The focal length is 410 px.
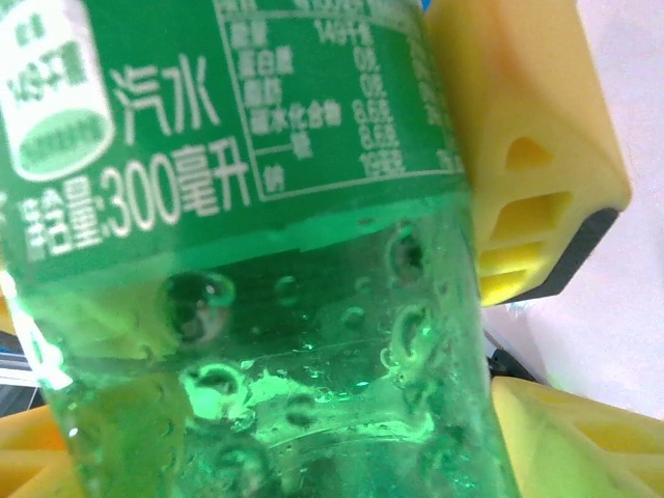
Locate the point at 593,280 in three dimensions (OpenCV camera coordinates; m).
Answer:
(0.291, 0.035, 0.445)

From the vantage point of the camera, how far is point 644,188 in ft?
1.35

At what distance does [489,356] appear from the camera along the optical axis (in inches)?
23.17

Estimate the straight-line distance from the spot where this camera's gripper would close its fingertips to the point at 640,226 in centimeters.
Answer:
44.6

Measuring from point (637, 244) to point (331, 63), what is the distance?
470mm

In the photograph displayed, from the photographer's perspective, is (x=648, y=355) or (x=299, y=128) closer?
(x=299, y=128)

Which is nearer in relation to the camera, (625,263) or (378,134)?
(378,134)

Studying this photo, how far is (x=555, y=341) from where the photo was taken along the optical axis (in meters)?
0.48

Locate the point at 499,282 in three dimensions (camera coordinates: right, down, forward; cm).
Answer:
(3.2, 0.6, 7.7)

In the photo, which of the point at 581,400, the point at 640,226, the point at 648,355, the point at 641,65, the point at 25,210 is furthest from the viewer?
the point at 641,65

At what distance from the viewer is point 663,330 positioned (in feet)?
1.21

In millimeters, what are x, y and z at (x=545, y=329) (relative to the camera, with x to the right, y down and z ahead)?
(264, 99, 496)

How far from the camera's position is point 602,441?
0.07m

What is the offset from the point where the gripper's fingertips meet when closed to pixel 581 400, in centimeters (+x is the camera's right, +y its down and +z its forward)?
(4.7, -0.5, -1.7)

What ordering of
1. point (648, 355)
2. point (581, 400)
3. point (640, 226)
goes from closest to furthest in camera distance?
point (581, 400) → point (648, 355) → point (640, 226)

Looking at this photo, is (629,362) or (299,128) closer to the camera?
(299,128)

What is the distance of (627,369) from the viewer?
392 millimetres

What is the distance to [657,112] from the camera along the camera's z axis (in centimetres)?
41.5

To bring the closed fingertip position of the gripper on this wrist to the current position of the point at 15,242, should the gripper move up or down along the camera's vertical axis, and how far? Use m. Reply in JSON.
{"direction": "up", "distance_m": 0.034}

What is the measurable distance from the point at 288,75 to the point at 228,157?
0.01m

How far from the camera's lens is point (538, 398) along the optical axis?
80 millimetres

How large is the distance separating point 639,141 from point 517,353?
0.937 feet

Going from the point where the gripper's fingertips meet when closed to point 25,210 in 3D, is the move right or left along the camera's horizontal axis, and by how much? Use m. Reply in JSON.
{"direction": "left", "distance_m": 0.039}

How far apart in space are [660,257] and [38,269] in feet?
1.58

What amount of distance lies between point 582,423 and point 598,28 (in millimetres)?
616

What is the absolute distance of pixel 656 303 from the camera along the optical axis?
0.38 m
